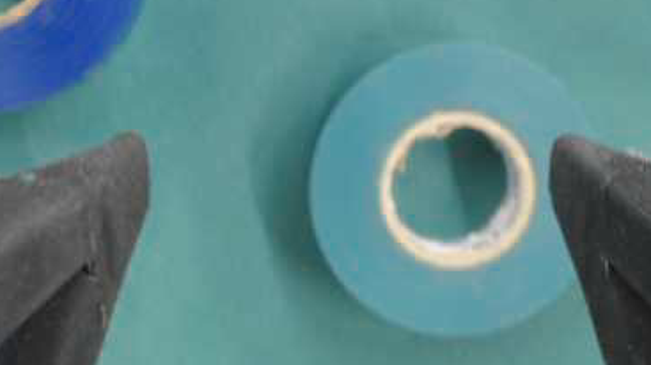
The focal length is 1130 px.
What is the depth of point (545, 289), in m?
0.282
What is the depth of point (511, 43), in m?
0.294
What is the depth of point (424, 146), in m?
0.294
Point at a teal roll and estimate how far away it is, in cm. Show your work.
Location: (474, 284)
Opposite edges: (431, 333), (459, 45)
Span in the image = √((459 - 431)² + (333 - 45)²) = 289 px
Physical span ≈ 7.2 cm
Distance = focal length × physical span / span in the image = 1130 × 7.2 / 289 = 28.2 cm
